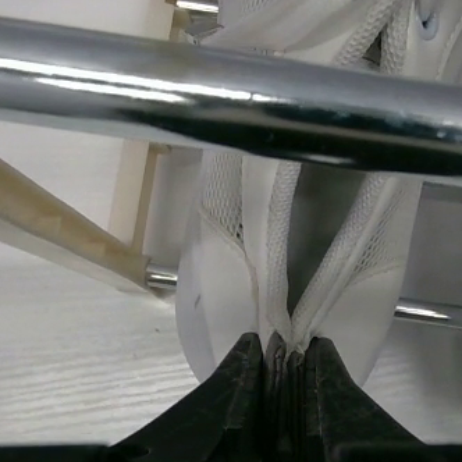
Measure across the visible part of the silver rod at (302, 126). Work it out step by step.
Actual span ≈ 1.2 cm
Endpoints: (298, 161), (312, 64)
Span in pixels = √((312 − 298)² + (161 − 64)²) = 98 px
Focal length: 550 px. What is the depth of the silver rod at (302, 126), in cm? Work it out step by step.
Depth = focal length × actual span / span in pixels = 550 × 1.2 / 98 = 6.7 cm
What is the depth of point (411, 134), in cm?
6.7
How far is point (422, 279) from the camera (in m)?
0.239
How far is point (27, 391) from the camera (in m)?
0.225
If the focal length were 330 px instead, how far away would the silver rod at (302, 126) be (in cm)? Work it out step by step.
Depth = focal length × actual span / span in pixels = 330 × 1.2 / 98 = 4.0 cm
